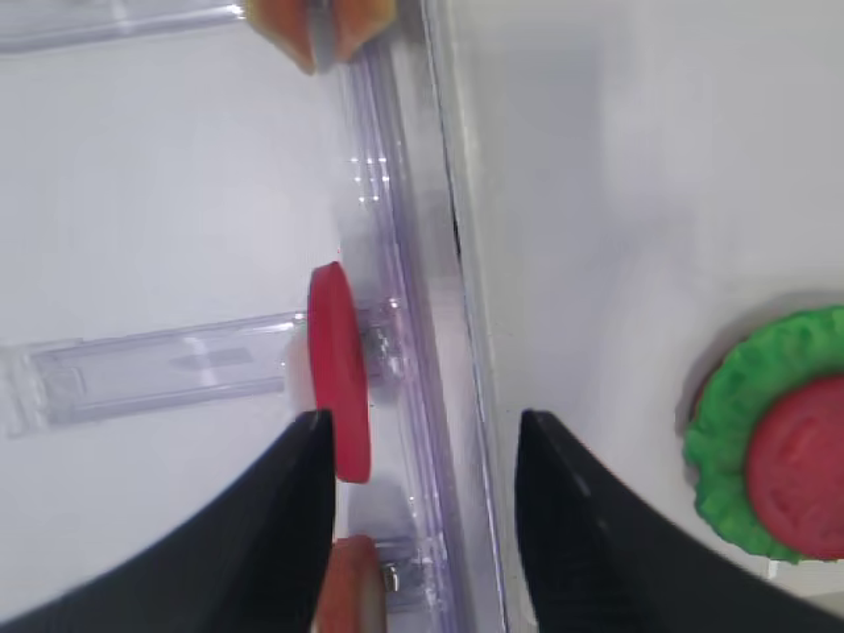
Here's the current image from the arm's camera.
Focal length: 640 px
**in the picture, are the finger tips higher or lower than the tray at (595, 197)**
Lower.

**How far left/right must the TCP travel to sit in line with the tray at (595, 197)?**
Right 7.2 cm.

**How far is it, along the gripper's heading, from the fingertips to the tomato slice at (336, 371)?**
7.9 cm.

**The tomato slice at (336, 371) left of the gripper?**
Yes.

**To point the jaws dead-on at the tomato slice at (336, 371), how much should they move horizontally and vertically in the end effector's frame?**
Left 2.8 cm, then down 2.9 cm.

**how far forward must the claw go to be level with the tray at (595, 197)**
16.0 cm.

